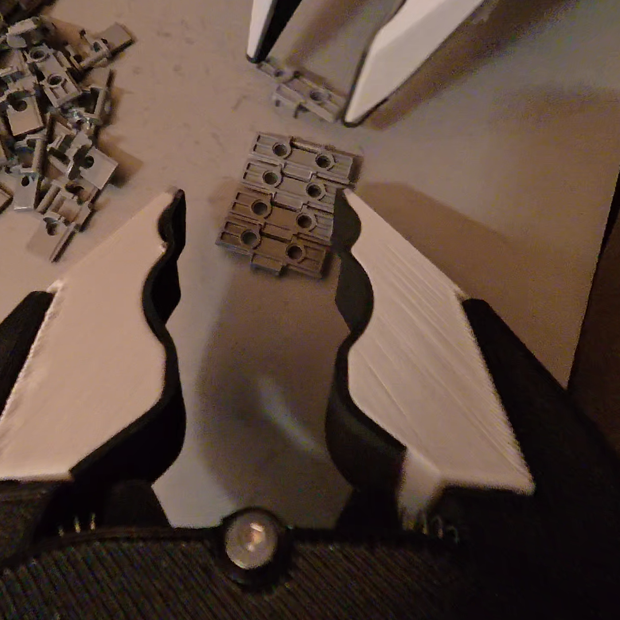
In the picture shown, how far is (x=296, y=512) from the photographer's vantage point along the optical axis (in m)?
0.149

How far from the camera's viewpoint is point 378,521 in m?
0.062

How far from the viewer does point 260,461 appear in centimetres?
15.0

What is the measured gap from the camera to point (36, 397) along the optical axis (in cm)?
7.1

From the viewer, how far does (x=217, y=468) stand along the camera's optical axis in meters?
0.148

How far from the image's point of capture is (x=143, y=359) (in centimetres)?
7.8

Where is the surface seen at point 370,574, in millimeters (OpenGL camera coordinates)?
(6, -27, -55)

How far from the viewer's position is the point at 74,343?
0.080 m

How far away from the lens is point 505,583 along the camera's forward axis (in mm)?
56

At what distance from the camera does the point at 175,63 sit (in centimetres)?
17.2
